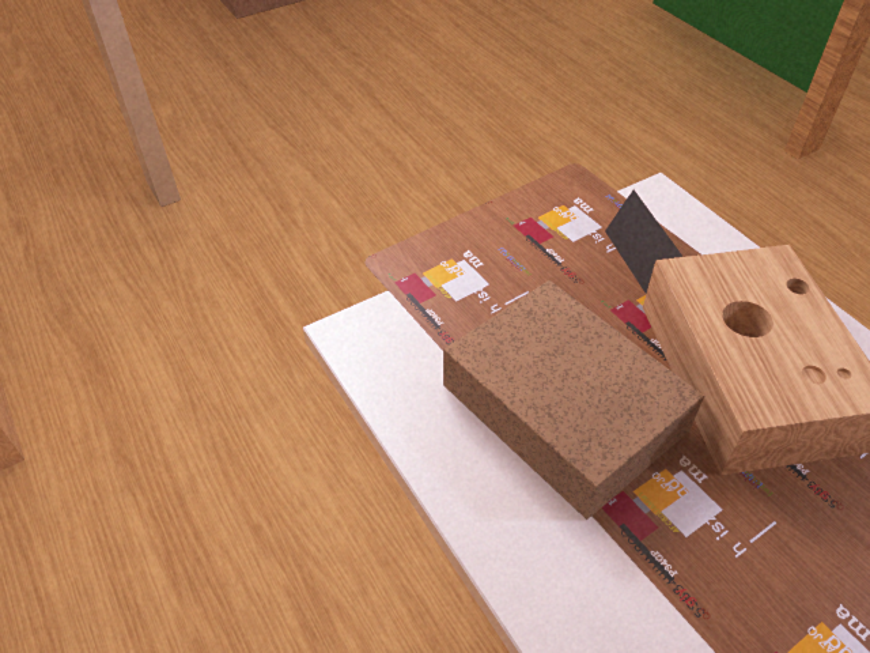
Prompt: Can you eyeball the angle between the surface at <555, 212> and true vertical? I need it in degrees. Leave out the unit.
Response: 90

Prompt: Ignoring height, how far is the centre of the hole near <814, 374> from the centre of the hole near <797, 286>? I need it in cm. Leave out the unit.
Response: 12

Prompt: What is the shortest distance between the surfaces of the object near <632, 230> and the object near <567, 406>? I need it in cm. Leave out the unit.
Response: 11

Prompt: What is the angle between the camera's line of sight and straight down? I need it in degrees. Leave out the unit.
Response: 42

